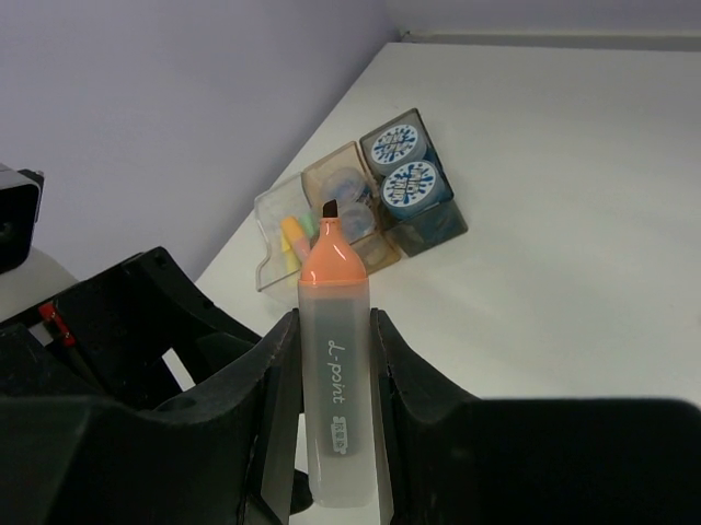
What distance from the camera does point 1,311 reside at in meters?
0.163

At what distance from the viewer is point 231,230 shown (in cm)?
71.5

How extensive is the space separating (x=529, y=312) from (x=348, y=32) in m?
0.560

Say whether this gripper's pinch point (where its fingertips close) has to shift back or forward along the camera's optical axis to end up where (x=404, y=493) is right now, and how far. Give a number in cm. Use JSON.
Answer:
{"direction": "back", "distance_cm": 8.5}

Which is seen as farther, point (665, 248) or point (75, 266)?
point (75, 266)

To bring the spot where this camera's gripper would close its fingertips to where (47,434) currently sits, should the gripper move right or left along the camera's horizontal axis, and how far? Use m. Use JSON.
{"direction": "left", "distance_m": 0.018}

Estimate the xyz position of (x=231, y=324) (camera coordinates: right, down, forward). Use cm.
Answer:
(-5.9, 2.9, 21.2)

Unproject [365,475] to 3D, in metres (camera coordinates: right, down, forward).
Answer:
(0.004, 0.071, 0.145)

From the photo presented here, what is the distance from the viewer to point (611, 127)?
44.0cm

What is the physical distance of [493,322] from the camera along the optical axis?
402 millimetres

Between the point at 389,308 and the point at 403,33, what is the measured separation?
0.553m

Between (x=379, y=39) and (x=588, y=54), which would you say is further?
(x=379, y=39)

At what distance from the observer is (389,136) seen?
0.498 metres

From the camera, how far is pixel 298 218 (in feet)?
1.906

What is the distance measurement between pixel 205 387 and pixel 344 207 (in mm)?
436

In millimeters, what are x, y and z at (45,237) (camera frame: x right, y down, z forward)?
(-392, -36, 547)

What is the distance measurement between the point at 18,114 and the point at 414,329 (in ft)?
1.646

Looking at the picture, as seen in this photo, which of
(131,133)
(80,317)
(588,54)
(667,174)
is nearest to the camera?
(80,317)

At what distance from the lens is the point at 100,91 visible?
0.524m

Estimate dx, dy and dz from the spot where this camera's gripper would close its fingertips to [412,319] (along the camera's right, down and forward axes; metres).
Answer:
(0.067, 0.037, 0.298)

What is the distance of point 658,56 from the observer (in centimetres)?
45.4

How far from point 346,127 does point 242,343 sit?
0.537m

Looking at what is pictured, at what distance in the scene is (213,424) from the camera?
0.055m

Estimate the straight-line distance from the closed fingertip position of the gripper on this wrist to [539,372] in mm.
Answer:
275

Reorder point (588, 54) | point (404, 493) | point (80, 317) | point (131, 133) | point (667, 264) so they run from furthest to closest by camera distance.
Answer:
point (131, 133) → point (588, 54) → point (667, 264) → point (80, 317) → point (404, 493)

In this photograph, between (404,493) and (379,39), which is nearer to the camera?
(404,493)

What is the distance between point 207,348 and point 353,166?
0.371 meters
